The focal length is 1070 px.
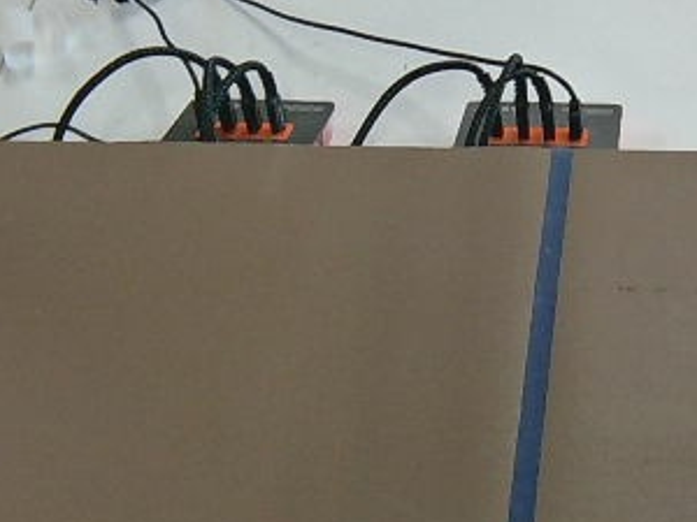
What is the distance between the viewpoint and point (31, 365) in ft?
1.597

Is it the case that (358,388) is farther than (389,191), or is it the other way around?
(389,191)

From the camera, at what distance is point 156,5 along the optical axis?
76.9cm

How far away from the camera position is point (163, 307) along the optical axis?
0.490 meters

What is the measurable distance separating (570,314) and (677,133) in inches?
8.70

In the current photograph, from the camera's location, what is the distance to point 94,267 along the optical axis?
511mm

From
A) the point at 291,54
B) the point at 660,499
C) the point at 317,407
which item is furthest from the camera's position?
the point at 291,54

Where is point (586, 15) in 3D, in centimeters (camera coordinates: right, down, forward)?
(15.4, -16.0, 68.7)

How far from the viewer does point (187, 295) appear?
0.492 m

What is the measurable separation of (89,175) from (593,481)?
0.291 meters

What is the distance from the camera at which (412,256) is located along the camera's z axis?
0.480 meters

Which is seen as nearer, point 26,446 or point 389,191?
point 26,446

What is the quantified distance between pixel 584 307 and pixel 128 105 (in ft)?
1.235

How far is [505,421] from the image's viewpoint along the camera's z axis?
42.3 cm

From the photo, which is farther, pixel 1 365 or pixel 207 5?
pixel 207 5

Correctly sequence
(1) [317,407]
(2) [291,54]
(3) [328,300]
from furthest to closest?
(2) [291,54] → (3) [328,300] → (1) [317,407]

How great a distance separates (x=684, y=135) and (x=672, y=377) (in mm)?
240

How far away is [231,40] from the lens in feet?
2.408

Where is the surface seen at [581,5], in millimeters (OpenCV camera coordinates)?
(152, -167, 693)

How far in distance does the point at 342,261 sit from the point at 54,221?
5.72 inches

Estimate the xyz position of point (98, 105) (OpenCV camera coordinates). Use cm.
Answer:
(-15.8, -9.9, 71.7)

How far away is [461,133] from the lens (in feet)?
2.022

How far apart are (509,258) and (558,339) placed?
48 millimetres
